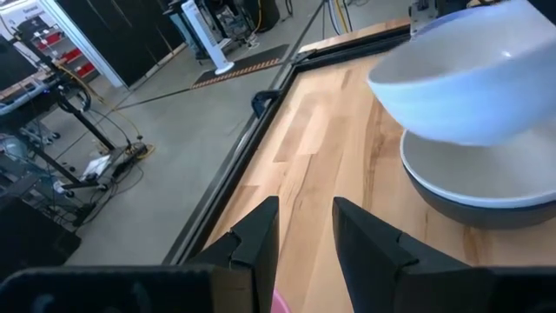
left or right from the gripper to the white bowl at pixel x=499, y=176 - right
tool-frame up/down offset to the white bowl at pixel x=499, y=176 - down 0.061 m
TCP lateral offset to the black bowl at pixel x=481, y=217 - right 0.159 m
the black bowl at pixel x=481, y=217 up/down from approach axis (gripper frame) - down 0.070 m
